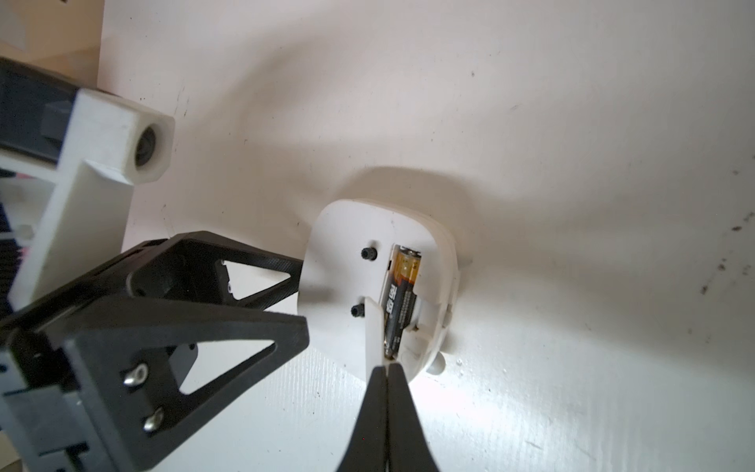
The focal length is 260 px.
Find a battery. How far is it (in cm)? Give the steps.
Pixel: (405, 262)
Edge pixels: (385, 301), (414, 305)
Span in the image = √((414 - 385)² + (305 - 301)²) = 29 px
Real span ≈ 1.5 cm
Depth = focal length × real span / span in the image = 260 × 1.5 / 29 = 13.4 cm
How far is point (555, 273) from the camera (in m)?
0.135
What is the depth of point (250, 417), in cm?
23.1
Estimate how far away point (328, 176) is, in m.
0.199
